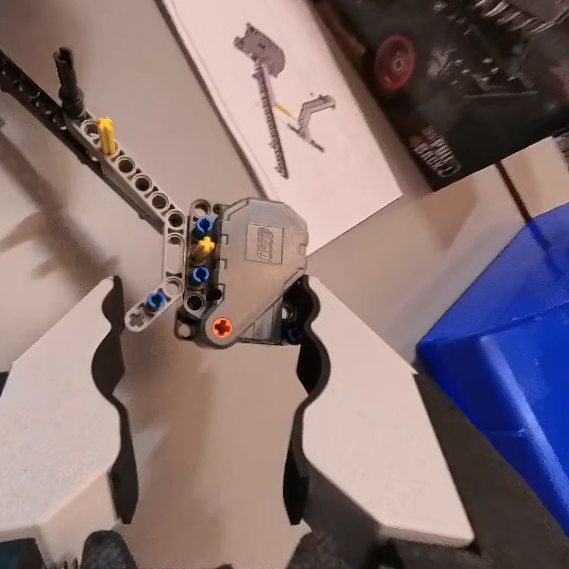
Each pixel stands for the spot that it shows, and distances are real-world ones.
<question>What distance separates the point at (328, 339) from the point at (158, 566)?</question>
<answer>Approximately 5.1 in</answer>
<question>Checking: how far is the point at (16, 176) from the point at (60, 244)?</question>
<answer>Approximately 1.3 in</answer>
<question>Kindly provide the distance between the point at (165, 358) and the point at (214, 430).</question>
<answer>Approximately 1.6 in</answer>
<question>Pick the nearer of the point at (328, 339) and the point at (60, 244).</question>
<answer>The point at (328, 339)</answer>
